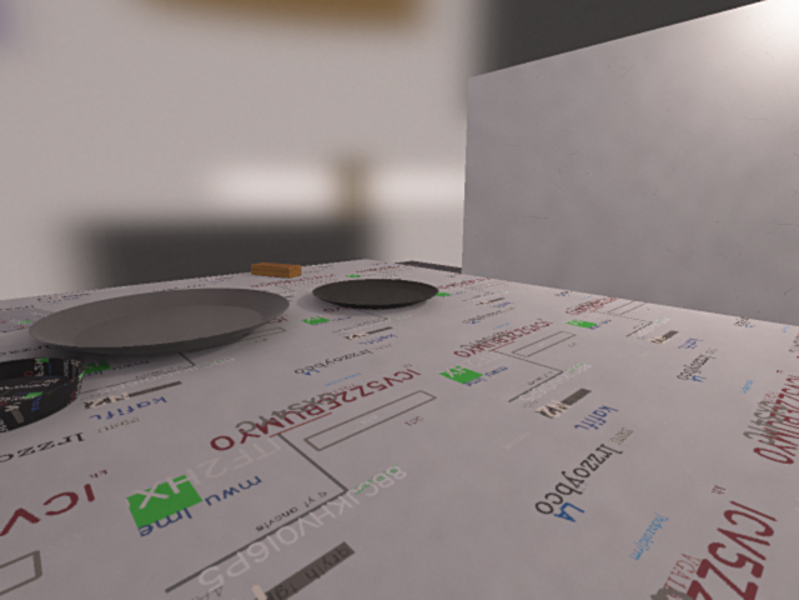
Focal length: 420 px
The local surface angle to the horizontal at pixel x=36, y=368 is 74 deg.
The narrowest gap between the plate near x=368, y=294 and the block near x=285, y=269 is 11.1 cm.
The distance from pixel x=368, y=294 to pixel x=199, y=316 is 18.2 cm.
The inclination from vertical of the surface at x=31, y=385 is 90 deg.
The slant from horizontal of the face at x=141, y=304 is 28 deg.
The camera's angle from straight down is 77 deg.
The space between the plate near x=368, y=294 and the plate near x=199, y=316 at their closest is 4.0 cm.
